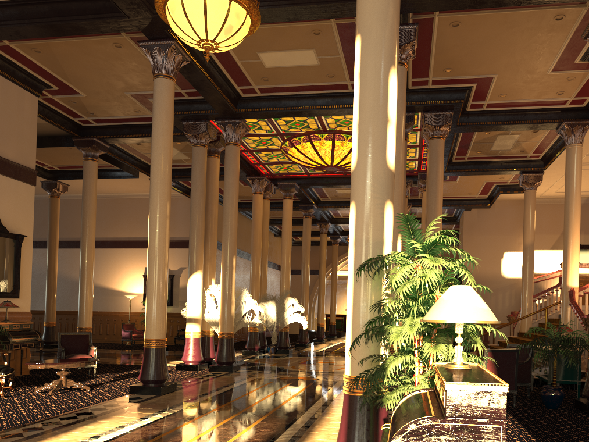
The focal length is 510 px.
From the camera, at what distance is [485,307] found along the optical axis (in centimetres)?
250

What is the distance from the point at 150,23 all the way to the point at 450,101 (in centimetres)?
603

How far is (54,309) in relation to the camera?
1844cm

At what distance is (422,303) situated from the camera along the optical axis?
326 centimetres

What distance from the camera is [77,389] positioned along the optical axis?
8.82 m

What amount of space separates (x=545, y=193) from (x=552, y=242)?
2.12 m

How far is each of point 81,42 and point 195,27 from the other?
195 inches

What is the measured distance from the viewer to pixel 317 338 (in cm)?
2424

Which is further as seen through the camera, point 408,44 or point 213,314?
point 213,314

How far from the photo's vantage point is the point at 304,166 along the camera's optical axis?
1596cm

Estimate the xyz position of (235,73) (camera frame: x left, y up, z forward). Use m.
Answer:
(1.20, 2.90, 10.98)

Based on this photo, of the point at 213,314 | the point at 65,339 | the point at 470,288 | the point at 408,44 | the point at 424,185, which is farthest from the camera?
the point at 424,185

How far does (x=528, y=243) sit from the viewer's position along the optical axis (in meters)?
15.4

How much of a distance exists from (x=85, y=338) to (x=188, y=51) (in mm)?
6090

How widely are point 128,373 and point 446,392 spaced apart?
34.3 ft

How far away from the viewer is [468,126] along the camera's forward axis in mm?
12256

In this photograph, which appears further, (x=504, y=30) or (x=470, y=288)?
(x=504, y=30)

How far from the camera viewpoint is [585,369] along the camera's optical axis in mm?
9306

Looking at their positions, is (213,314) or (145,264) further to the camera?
(145,264)

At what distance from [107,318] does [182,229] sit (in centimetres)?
494

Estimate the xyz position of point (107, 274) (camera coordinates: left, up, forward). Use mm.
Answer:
(7882, -2325, 22049)

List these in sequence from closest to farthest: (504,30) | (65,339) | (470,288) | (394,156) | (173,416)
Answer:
(470,288)
(394,156)
(173,416)
(504,30)
(65,339)

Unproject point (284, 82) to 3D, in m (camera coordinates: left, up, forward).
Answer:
(0.23, 2.82, 11.27)
